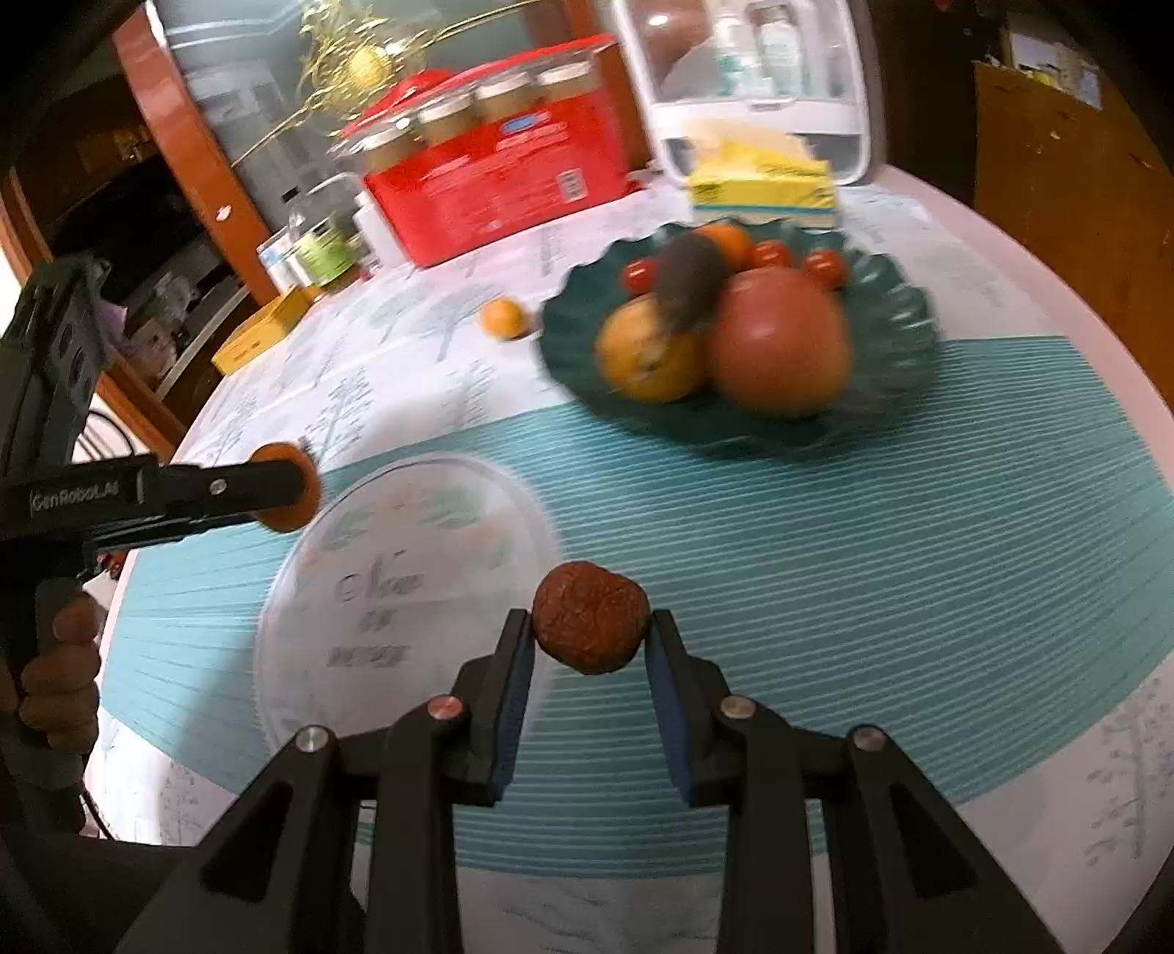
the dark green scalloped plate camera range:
0.204 metres
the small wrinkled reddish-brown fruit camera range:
0.108 metres
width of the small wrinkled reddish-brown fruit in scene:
0.030 metres
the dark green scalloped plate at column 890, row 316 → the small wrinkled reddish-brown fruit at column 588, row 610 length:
0.245 metres
